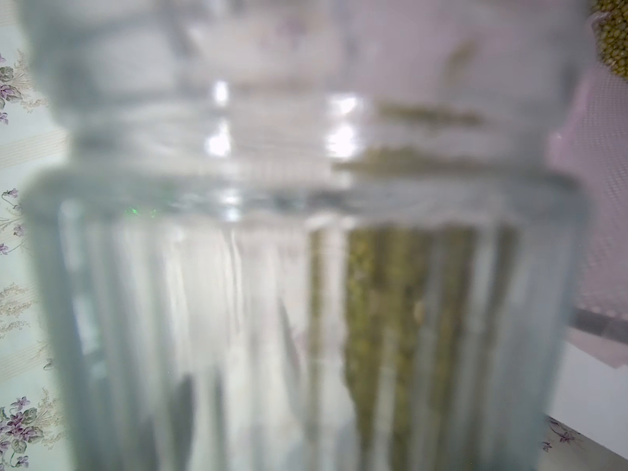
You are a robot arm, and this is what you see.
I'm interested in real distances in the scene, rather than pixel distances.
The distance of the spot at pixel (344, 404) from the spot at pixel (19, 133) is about 27.6 inches.
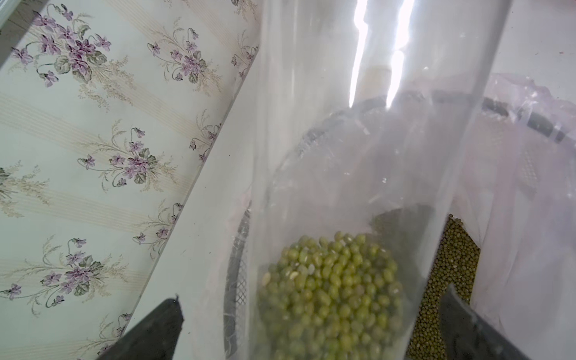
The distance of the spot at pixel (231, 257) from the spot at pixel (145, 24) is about 20.2 inches.
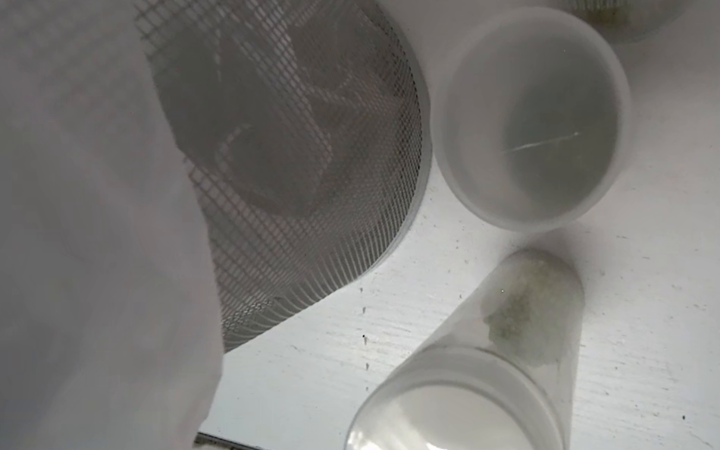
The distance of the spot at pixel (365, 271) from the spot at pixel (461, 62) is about 6.3 inches.
